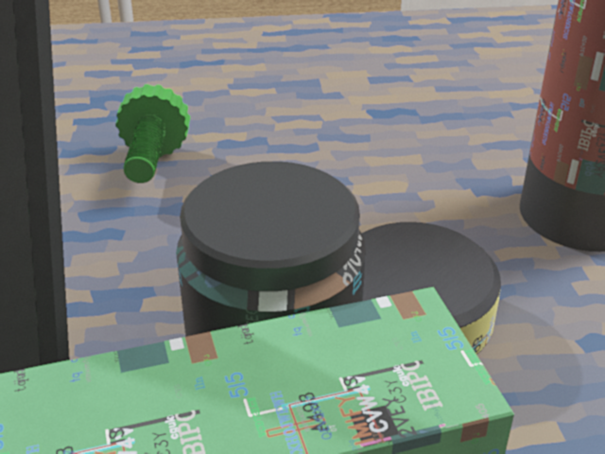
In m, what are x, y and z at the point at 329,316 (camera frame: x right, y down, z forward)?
(0.010, 0.032, 0.298)

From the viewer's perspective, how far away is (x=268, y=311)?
311mm

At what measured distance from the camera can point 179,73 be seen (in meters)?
0.673

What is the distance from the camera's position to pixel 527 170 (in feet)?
1.654

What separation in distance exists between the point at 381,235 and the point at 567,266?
0.381 feet

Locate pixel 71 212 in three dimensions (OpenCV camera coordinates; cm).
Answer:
(-14.3, -0.9, 52.1)

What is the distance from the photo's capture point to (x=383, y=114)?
2.031ft

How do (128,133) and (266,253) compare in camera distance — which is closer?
(266,253)

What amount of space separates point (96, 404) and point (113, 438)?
16mm

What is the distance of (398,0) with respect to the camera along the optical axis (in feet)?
9.077

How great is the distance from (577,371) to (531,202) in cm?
12.2

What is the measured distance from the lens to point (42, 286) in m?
0.341

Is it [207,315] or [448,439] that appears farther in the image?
[207,315]

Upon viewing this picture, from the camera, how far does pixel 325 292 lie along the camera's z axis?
31.7 cm

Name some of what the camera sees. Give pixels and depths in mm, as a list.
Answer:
- bolt (150, 129): 538 mm

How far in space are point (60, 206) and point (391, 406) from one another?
0.154 m

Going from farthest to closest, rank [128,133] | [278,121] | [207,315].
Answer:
1. [278,121]
2. [128,133]
3. [207,315]

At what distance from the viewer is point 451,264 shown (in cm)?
42.6
